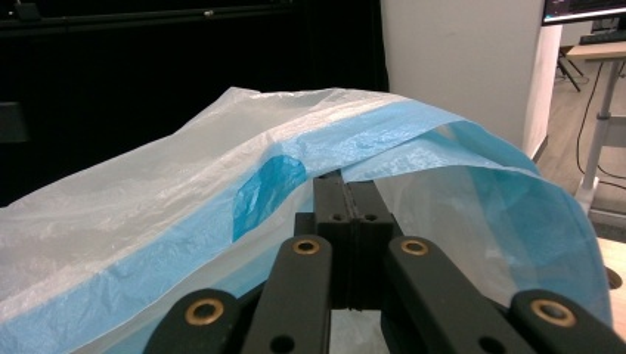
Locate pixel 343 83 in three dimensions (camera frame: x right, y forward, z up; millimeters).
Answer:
(157, 1617, 469)

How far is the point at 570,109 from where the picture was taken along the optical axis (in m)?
2.644

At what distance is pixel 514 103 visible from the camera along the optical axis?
5.025ft

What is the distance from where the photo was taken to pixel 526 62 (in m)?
1.439

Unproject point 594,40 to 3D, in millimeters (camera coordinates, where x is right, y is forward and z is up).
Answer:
(1098, 1243, 529)

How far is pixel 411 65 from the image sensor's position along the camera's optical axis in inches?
69.78

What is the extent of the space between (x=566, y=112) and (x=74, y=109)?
3.268 m

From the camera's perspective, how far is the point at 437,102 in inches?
69.23

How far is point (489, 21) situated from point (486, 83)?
0.918ft

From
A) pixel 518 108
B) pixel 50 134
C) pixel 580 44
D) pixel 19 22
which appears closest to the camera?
pixel 19 22

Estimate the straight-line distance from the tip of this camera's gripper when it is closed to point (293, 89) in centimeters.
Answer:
154.7

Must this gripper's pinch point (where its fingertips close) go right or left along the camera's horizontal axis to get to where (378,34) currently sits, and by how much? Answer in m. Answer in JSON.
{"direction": "right", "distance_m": 0.343}

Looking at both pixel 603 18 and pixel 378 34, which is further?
pixel 378 34

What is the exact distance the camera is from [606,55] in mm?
1086

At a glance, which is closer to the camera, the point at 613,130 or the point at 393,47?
the point at 613,130

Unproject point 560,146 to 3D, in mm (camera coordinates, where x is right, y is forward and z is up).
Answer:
(1612, 2069, 193)

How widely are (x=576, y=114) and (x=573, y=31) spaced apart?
1.196 meters

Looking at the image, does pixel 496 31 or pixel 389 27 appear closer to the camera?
pixel 496 31

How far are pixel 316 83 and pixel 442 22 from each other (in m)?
0.693

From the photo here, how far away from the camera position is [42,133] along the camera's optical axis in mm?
908

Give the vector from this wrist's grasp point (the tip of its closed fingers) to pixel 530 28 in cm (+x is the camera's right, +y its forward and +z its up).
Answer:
(94.3, 127.3, 65.0)

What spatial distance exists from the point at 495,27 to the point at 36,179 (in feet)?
6.107

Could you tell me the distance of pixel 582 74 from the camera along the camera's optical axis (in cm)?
343.3

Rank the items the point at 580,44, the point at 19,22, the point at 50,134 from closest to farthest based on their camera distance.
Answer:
the point at 19,22 < the point at 50,134 < the point at 580,44

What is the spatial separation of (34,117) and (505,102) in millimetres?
1846

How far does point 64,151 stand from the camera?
3.168 feet

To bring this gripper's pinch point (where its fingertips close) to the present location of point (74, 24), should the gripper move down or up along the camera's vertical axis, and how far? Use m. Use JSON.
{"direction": "up", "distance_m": 0.414}
